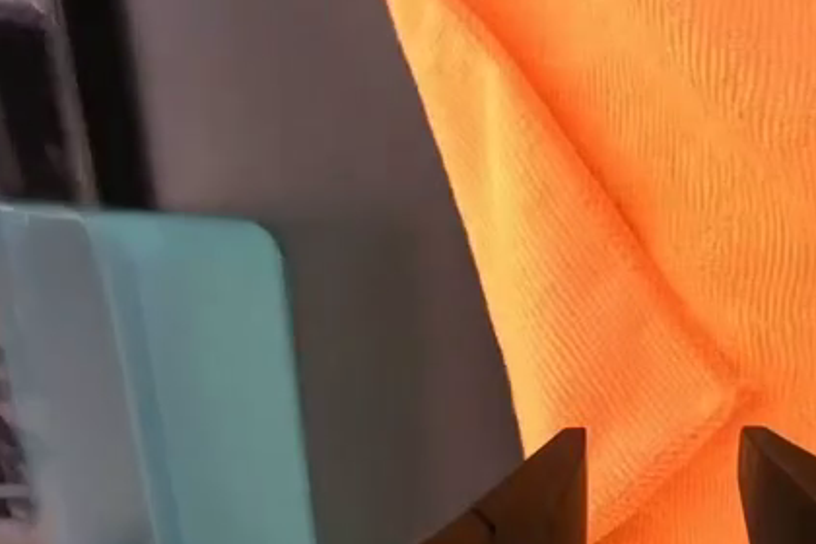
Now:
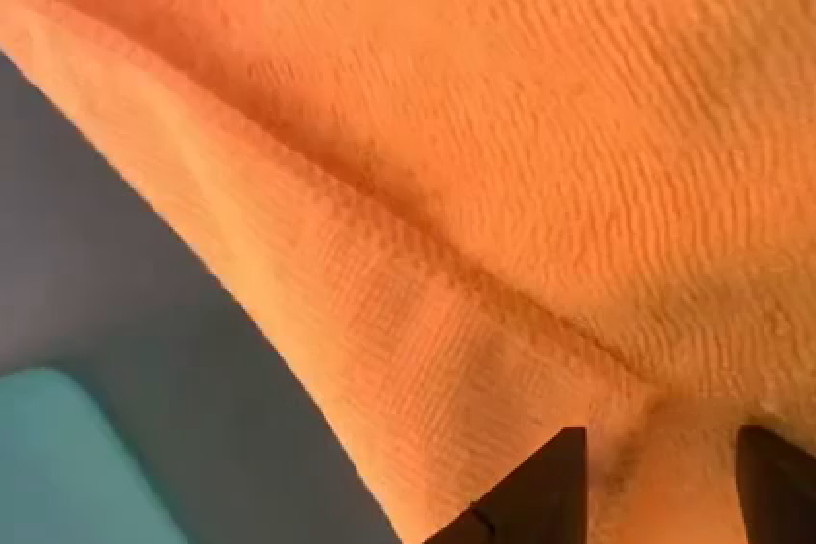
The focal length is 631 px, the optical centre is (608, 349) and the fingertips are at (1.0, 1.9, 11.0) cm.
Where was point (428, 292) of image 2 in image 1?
[616, 267]
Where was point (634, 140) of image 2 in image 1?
[793, 218]
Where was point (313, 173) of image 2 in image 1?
[575, 163]
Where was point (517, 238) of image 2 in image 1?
[691, 254]
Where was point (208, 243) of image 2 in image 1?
[466, 177]
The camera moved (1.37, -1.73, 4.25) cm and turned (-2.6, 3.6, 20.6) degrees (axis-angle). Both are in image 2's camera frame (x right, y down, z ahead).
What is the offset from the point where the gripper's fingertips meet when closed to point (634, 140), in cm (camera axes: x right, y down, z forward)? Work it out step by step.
In image 1: (793, 218)
Lens distortion: small
Corrected for the turn = (793, 218) rotated by (2.6, -3.6, -20.6) degrees = (691, 141)
Parallax in x = 691 − 634 = 57 px
Pixels from centre = 691 − 608 = 83 px
Depth = (focal length × move right − pixels from centre × move ahead) ÷ parallax = (631 × 1.37 − 83 × 4.25) ÷ 57 = (864.47 − 352.75) ÷ 57 = 511.72 ÷ 57 = 9.0 cm
Right of the camera = (x − centre x) × depth ÷ focal length = (634 − 608) × 9.0 ÷ 631 = 0.4 cm
Down from the camera = (y − centre y) × depth ÷ focal length = (140 − 349) × 9.0 ÷ 631 = -3.0 cm
From the fingertips = (right, down, depth) − fingertips = (0.4, -3.0, 9.0) − (1.0, 1.9, 11.0) = (-0.6, -4.9, -2.0) cm
Between the fingers? no
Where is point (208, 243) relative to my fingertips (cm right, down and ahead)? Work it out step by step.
In image 1: (466, 177)
Lens distortion: small
Corrected for the turn = (466, 177) rotated by (2.6, -3.6, -20.6) degrees = (364, 213)
Parallax in x = 364 − 208 = 156 px
Pixels from centre = 364 − 608 = -244 px
Depth = (focal length × move right − pixels from centre × move ahead) ÷ parallax = (631 × 1.37 − (-244) × 4.25) ÷ 156 = (864.47 − (-1037)) ÷ 156 = 1901.47 ÷ 156 = 12.2 cm
Right of the camera = (x − centre x) × depth ÷ focal length = (208 − 608) × 12.2 ÷ 631 = -7.7 cm
Down from the camera = (y − centre y) × depth ÷ focal length = (243 − 349) × 12.2 ÷ 631 = -2.0 cm
From the fingertips = (right, down, depth) − fingertips = (-7.7, -2.0, 12.2) − (1.0, 1.9, 11.0) = (-8.7, -3.9, 1.2) cm
Between the fingers? no
